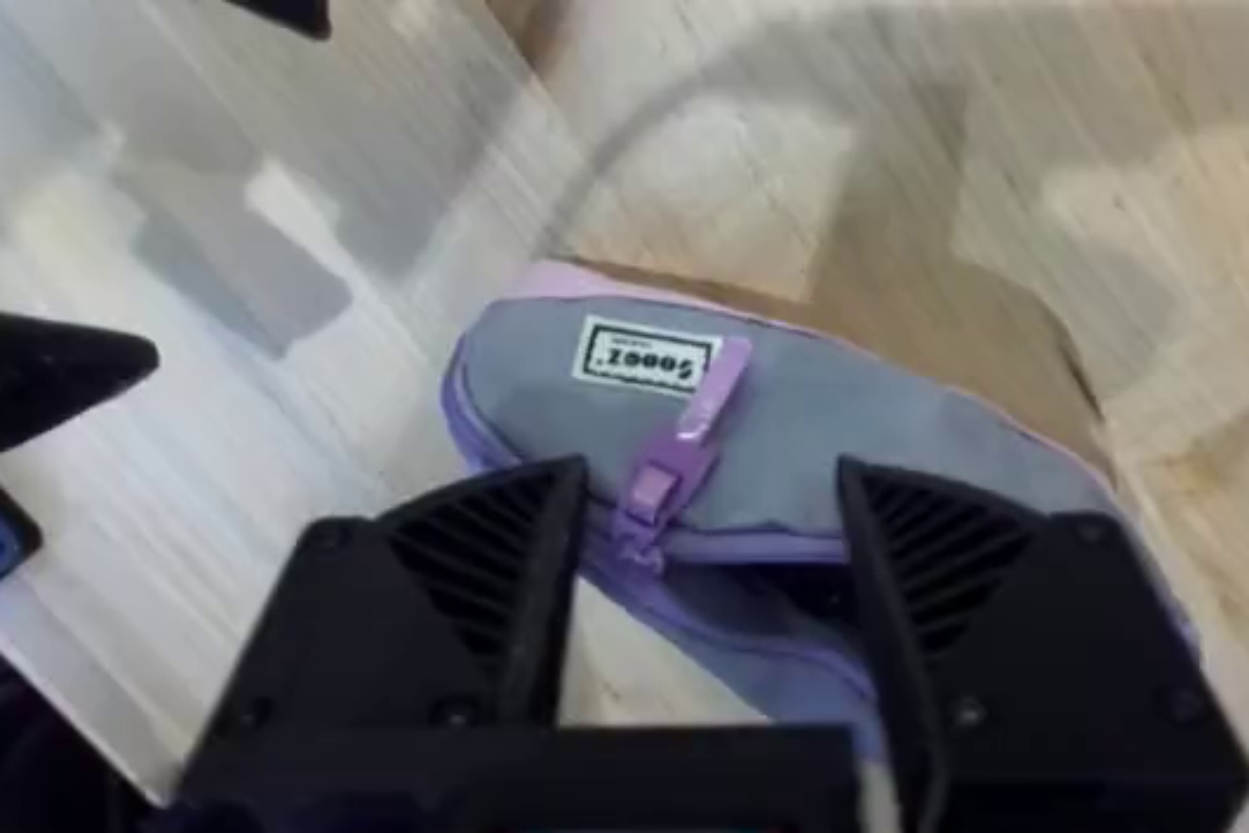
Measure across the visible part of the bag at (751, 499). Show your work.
Physical span: about 9.5 cm
Edges: (668, 639), (845, 344)
Span in the image = sqrt((845 - 668)^2 + (639 - 344)^2) = 344 px
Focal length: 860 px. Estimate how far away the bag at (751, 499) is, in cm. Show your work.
Distance from the camera = focal length * physical span / span in the image = 860 * 9.5 / 344 = 23.8 cm
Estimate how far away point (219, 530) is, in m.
0.346
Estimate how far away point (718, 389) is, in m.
0.224
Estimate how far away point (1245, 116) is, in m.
0.242
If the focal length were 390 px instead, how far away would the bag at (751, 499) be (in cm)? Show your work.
Distance from the camera = focal length * physical span / span in the image = 390 * 9.5 / 344 = 10.8 cm
